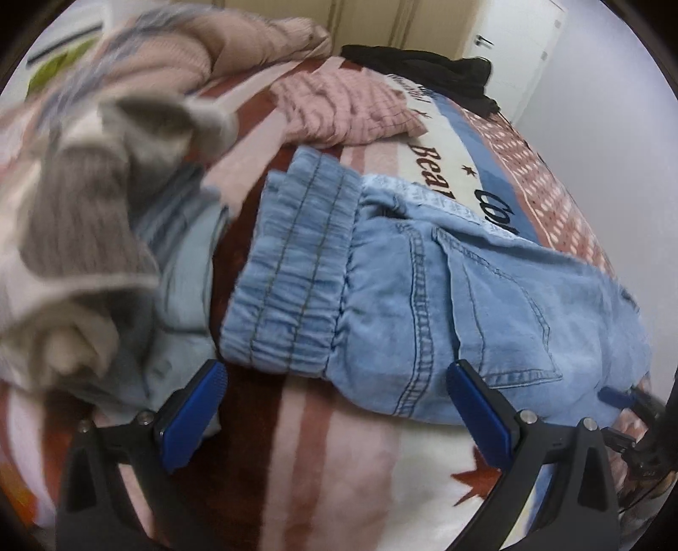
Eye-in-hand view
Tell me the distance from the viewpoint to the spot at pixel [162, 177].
113 mm
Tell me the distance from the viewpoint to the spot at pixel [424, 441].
140 mm
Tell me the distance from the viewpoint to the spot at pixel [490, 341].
122 mm
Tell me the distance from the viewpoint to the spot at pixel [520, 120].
1802 mm
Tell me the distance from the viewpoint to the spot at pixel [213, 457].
113 mm
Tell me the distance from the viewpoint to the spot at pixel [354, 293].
128 mm
